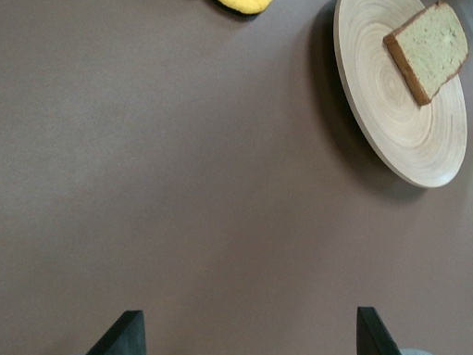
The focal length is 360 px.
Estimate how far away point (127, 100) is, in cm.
27.8
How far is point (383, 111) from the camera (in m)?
0.470
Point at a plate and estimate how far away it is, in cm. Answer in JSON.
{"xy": [421, 141], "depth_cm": 51.0}
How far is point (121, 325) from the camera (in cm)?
13.5
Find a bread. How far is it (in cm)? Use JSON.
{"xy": [427, 46], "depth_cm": 52.1}
